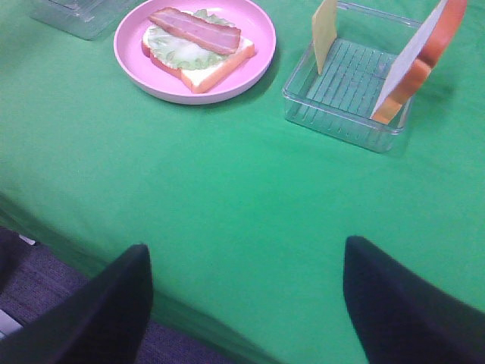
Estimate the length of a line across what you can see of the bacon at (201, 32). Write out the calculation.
Physical size ≈ 12.9 cm
Edge pixels: (149, 16), (238, 44)
Size in the image = √((238 - 149)² + (44 - 16)²) = 93 px
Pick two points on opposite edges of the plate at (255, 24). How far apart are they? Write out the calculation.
Physical size ≈ 19.7 cm
Edge pixels: (114, 52), (273, 52)
Size in the image = 273 - 114 = 159 px
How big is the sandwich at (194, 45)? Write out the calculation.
Physical size ≈ 13.6 cm
Edge pixels: (152, 14), (231, 72)
Size in the image = √((231 - 152)² + (72 - 14)²) = 98 px
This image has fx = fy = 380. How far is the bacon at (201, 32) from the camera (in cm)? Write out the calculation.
Distance = focal length × physical size / size in the image = 380 × 12.9 / 93 = 52.7 cm
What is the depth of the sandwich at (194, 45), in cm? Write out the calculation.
Distance = focal length × physical size / size in the image = 380 × 13.6 / 98 = 52.7 cm
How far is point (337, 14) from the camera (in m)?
0.52
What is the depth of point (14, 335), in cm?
7.1
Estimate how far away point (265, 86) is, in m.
0.48
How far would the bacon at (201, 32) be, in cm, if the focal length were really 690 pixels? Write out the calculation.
Distance = focal length × physical size / size in the image = 690 × 12.9 / 93 = 95.7 cm
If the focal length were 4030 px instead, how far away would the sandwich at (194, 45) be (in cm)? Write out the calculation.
Distance = focal length × physical size / size in the image = 4030 × 13.6 / 98 = 559.3 cm
